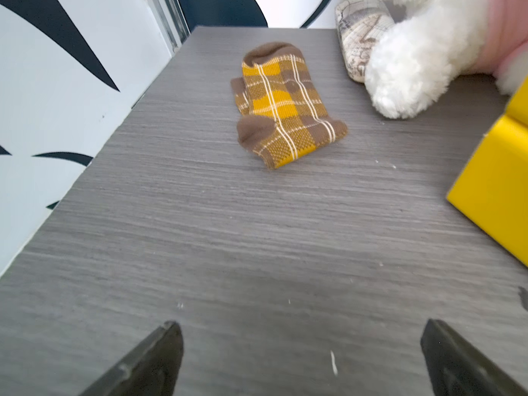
Tell me the distance between the camera and the yellow-brown plaid sock at [282, 105].
A: 11.6 cm
B: 5.6 cm
C: 24.2 cm
C: 24.2 cm

Left or right: where is the yellow-brown plaid sock at [282, 105] relative to the jaws?
A: left
B: right
A: left

Up or down, and how much, to bring the fingers in line with the yellow-brown plaid sock at [282, 105] in the wrist camera picture?
A: 4.7 cm up
B: 4.7 cm down
A: 4.7 cm up

